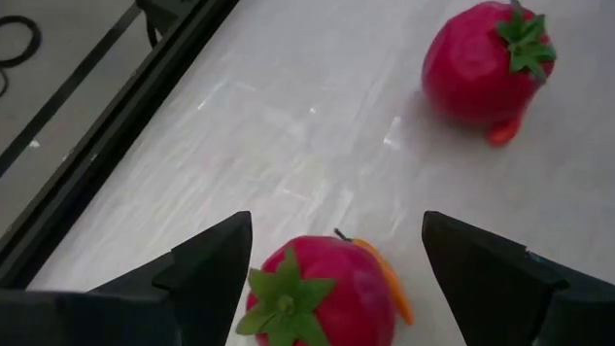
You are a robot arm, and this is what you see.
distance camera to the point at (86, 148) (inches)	8.1
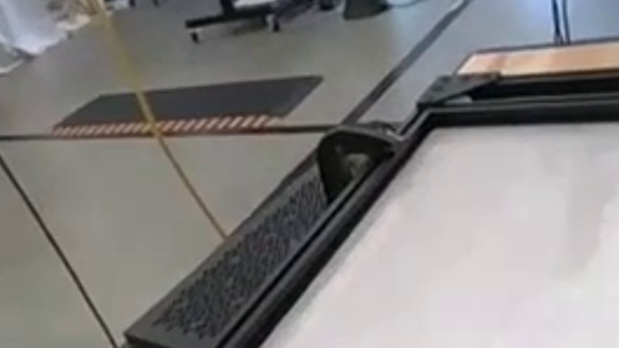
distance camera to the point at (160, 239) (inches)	99.6
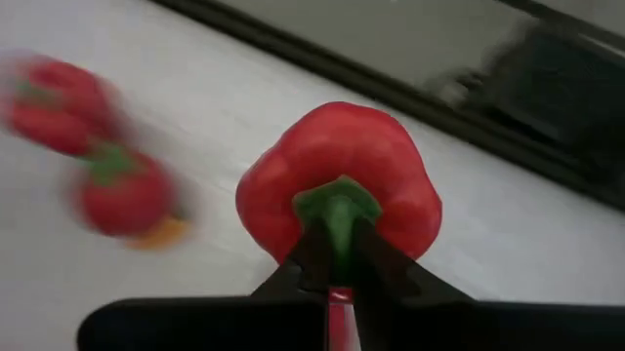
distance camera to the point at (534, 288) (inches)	10.1
